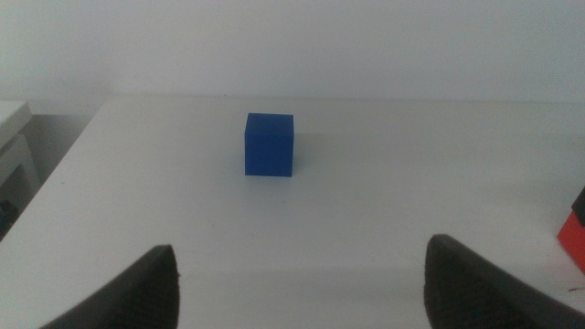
**What distance lies between the blue cube and the tips of the gripper?**
301 mm

